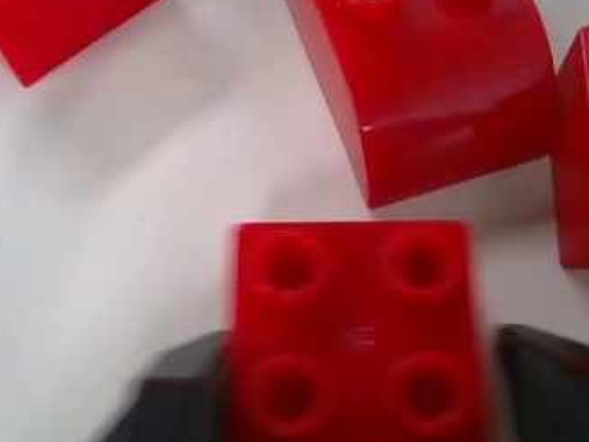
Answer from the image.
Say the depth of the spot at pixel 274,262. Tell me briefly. About 92 mm from the camera.
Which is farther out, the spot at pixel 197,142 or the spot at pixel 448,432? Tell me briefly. The spot at pixel 197,142 sits farther back.
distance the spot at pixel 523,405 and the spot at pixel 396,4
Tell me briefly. It's about 59 mm.
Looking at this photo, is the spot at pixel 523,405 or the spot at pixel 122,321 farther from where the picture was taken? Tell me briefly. The spot at pixel 122,321, I'd say.
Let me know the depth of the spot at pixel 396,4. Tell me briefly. 105 mm.
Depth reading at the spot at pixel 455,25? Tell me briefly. 107 mm.
